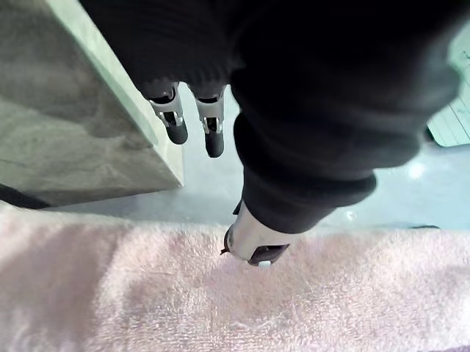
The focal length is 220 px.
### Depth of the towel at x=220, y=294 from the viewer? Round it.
20 centimeters

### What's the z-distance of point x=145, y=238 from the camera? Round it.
22 centimeters

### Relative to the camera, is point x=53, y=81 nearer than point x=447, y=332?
yes

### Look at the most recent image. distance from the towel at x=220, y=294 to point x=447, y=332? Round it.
20 centimeters

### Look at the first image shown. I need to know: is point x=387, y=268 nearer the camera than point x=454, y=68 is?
no

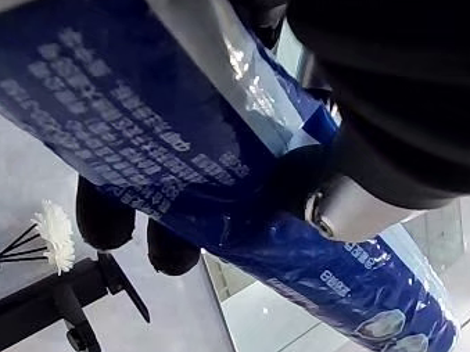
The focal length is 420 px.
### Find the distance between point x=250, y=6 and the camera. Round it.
8 centimeters

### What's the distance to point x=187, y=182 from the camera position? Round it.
10 centimeters

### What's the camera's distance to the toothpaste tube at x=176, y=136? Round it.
9 centimeters

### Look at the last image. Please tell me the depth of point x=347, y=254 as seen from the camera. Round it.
13 centimeters

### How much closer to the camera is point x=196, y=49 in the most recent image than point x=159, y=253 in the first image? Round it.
14 centimeters

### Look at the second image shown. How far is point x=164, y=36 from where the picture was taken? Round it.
7 centimeters

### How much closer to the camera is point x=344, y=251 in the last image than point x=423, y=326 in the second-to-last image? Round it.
7 centimeters

